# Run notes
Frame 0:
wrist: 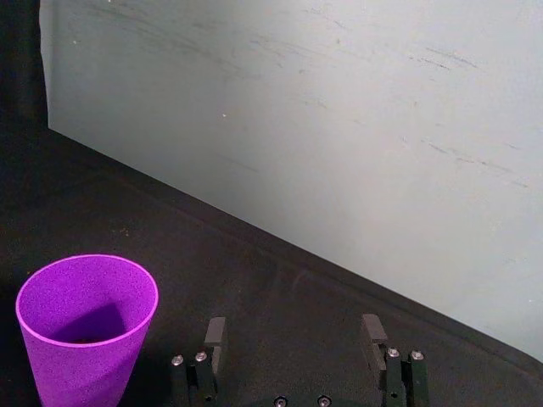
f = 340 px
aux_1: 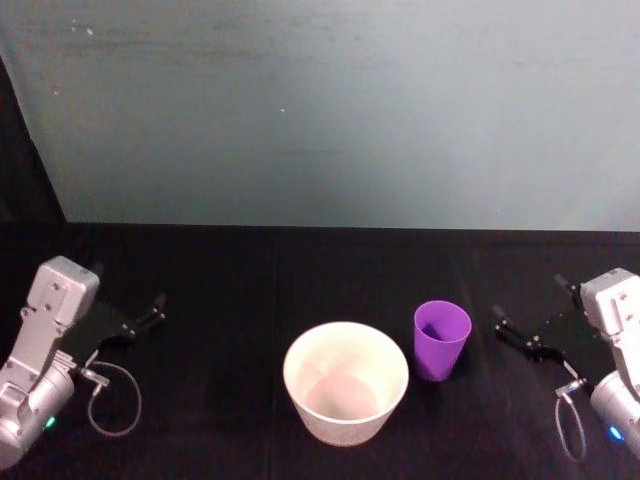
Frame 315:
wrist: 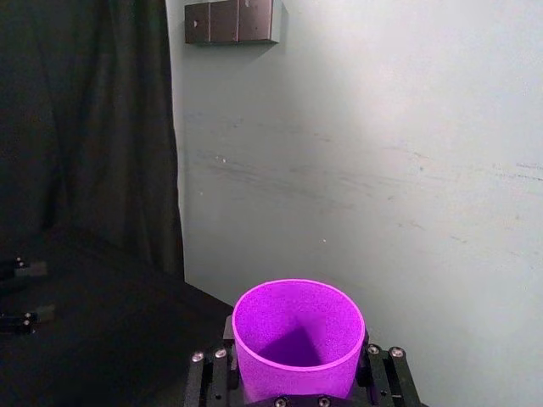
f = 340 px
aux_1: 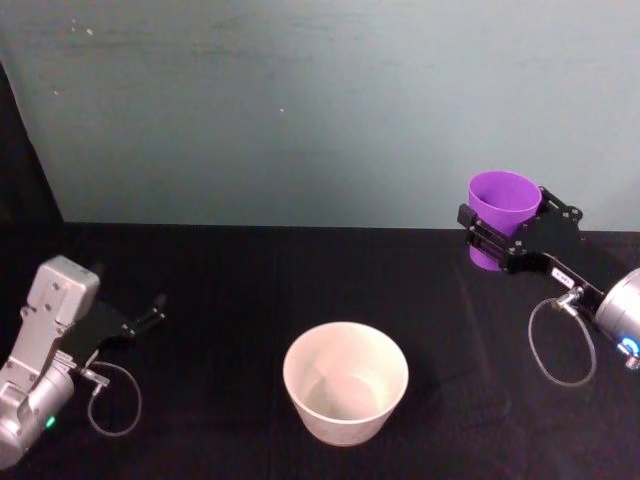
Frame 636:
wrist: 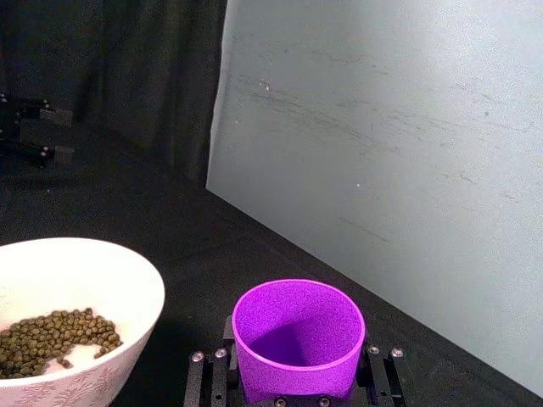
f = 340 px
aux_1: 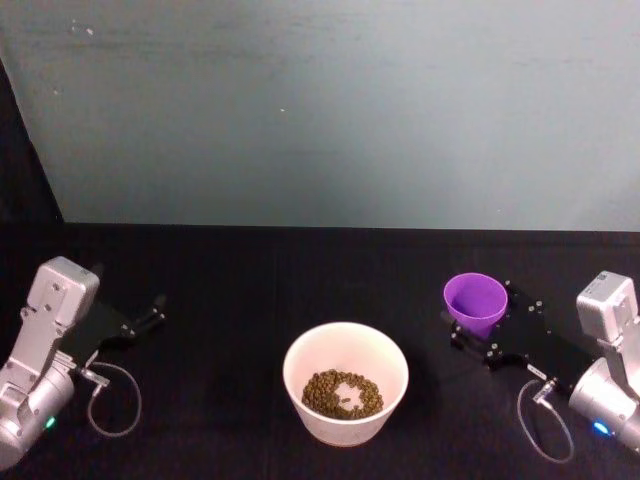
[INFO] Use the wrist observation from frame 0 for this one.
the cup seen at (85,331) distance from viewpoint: 22 centimetres
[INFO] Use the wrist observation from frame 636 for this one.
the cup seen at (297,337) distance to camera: 16 centimetres
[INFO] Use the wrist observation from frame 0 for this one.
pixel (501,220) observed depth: 61 centimetres
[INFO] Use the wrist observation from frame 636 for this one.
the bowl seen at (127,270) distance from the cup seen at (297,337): 16 centimetres
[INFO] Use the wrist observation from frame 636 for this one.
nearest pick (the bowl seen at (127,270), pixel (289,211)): the bowl seen at (127,270)
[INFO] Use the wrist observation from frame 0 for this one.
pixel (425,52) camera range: 56 centimetres
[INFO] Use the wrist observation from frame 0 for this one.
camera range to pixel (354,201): 69 centimetres
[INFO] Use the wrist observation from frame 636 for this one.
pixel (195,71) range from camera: 90 centimetres
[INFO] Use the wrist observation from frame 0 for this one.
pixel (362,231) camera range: 71 centimetres
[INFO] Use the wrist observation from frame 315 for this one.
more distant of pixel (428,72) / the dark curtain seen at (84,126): the dark curtain seen at (84,126)
